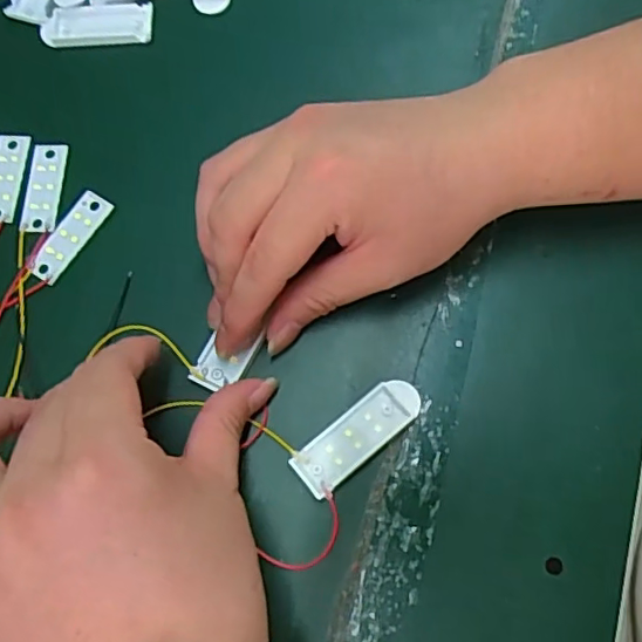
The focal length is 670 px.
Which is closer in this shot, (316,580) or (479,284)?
(316,580)

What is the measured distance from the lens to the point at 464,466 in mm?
267

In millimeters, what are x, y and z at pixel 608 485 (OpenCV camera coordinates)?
(113, 65, 259)

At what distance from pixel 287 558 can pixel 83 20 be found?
28.2 cm

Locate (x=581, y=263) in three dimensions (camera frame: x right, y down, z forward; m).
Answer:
(0.115, -0.026, 0.290)

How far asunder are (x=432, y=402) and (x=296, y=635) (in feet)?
0.340

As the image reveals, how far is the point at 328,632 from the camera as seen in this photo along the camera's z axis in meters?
0.251

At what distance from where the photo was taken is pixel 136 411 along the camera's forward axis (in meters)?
0.217

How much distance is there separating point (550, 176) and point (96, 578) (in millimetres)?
210

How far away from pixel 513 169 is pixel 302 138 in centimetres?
8.1

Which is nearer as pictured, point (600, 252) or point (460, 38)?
point (600, 252)

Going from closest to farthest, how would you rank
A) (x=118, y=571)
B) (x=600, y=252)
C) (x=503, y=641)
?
(x=118, y=571), (x=503, y=641), (x=600, y=252)

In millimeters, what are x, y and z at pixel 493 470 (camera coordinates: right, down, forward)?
(69, 60, 266)

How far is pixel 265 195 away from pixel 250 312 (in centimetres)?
4.5

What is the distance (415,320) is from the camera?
0.287 m

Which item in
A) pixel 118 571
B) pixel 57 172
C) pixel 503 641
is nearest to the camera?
pixel 118 571

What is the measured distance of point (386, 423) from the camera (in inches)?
10.60

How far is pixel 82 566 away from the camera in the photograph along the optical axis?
189mm

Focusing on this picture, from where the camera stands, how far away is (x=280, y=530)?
261 millimetres

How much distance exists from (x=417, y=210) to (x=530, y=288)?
7.5cm

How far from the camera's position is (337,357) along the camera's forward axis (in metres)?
0.285

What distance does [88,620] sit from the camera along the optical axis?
189 mm
